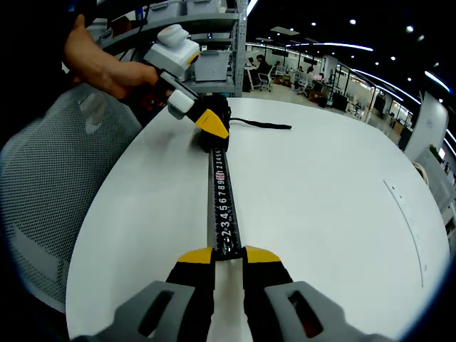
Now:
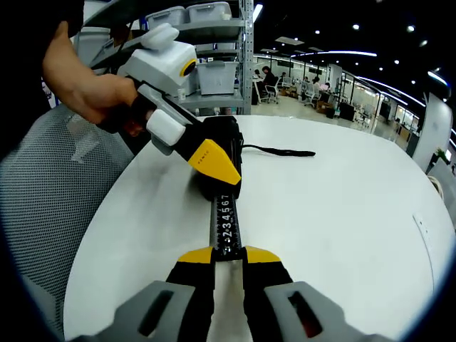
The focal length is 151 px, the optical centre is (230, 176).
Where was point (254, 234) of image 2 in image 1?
[238, 170]
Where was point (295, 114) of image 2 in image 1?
[287, 101]
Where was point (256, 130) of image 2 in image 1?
[246, 110]
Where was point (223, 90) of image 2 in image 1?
[216, 77]
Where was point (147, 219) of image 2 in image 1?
[160, 165]
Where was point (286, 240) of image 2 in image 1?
[261, 175]
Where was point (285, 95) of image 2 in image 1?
[278, 83]
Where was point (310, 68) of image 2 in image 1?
[305, 58]
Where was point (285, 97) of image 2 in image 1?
[278, 86]
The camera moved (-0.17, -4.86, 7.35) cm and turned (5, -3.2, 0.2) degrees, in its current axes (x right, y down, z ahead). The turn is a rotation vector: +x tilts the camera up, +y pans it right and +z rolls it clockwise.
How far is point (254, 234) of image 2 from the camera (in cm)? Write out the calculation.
Same point in image 1: (238, 170)
Lens distortion: small
With the camera's turn undone = (238, 170) rotated by (-5, 3.2, -0.2) degrees = (247, 183)
Shift in y = 183 − 234 = -51 px
Pixels from centre = 183 − 176 = 7 px
Depth = (focal length × move down − pixels from centre × move ahead) / shift = (151 × (-4.86) − 7 × 7.35) / (-51) = (-733.86 − 51.45) / (-51) = -785.31 / (-51) = 15.4 cm
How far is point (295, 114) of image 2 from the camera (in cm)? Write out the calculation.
Same point in image 1: (287, 101)
Lens distortion: too large to triangulate
Depth by eye ≈ 329.4 cm
